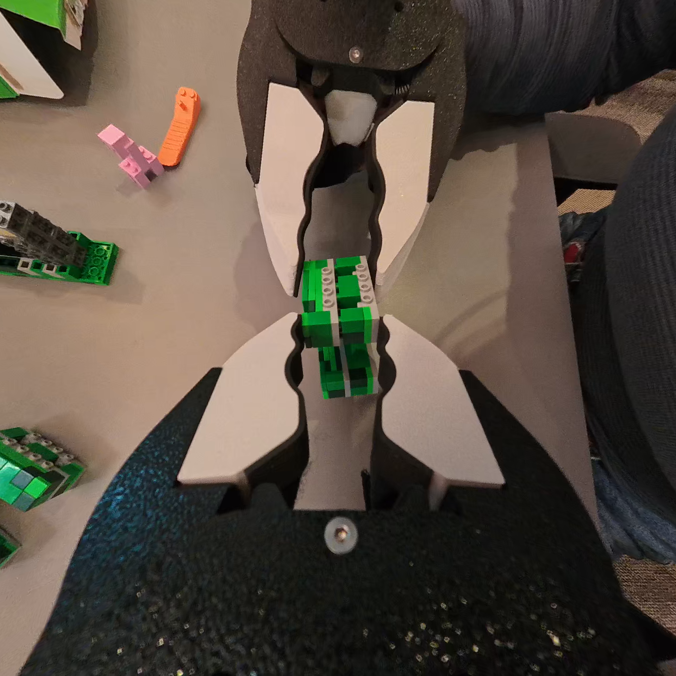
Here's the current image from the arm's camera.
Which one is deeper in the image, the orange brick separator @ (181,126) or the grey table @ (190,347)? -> orange brick separator
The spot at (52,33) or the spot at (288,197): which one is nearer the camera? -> spot at (288,197)
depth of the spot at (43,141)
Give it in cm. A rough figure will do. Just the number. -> 23
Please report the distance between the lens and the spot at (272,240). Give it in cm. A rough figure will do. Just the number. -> 14
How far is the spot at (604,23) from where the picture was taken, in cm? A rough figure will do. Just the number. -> 21
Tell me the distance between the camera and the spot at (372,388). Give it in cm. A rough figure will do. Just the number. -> 16
